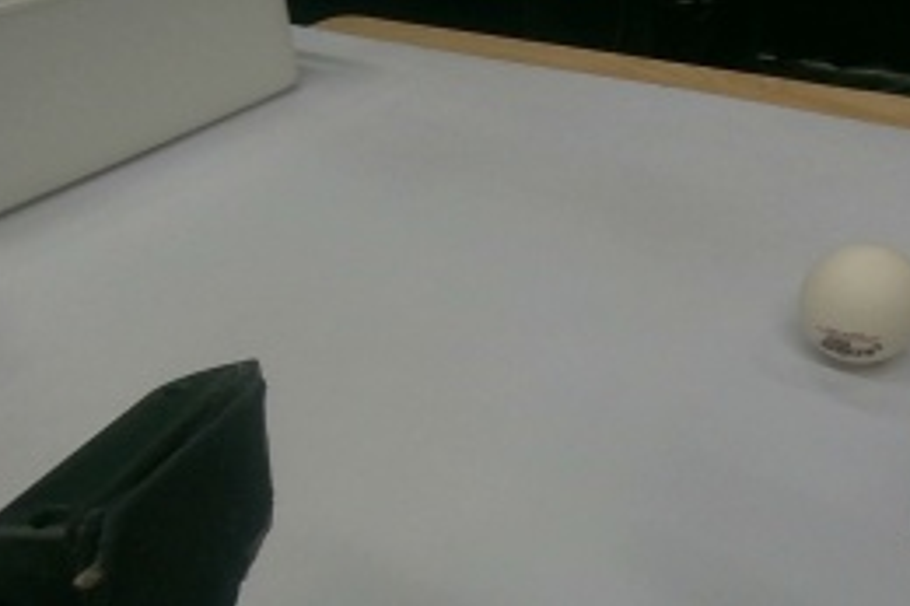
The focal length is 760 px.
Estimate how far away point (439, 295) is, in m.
0.31
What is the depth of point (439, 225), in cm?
35.6
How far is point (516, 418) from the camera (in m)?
0.25
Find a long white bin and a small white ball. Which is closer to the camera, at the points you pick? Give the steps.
Long white bin: pixel (22, 85), depth ≈ 37.7 cm
Small white ball: pixel (866, 303), depth ≈ 23.7 cm
Compare the depths: 23.7 < 37.7
Closer: small white ball
